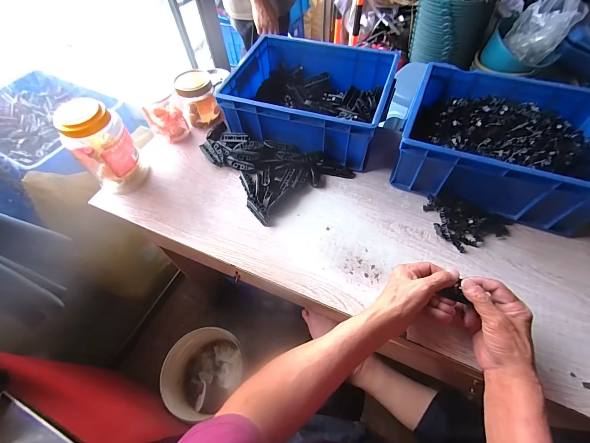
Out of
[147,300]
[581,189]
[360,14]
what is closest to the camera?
[581,189]

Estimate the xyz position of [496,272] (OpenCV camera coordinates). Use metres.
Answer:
(0.346, 0.088, 0.482)

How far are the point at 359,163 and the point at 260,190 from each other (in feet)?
0.713

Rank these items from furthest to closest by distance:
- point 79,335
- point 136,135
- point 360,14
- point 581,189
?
point 360,14 → point 79,335 → point 136,135 → point 581,189

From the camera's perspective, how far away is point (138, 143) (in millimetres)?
907

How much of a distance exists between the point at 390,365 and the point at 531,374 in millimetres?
278

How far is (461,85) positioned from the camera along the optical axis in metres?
0.606

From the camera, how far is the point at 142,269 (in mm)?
1156

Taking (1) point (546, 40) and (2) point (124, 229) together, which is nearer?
(2) point (124, 229)

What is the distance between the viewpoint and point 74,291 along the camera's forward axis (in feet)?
3.219

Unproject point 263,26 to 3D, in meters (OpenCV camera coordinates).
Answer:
(-0.119, -0.738, 1.064)

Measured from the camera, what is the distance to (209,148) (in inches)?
25.33

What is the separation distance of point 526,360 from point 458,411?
0.233m

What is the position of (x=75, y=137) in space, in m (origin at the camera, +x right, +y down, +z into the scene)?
(-0.394, -0.150, 0.502)

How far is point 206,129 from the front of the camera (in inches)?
28.62

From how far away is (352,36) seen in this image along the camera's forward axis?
1753mm

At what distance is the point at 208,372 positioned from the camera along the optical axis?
1.032 m

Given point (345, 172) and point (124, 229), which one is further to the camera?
point (124, 229)

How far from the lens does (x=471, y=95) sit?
1.994 feet

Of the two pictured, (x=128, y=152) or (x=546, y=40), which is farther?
(x=546, y=40)

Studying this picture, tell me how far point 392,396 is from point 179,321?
955 mm

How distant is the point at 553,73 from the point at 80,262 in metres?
2.365

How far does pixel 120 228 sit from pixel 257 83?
2.505ft
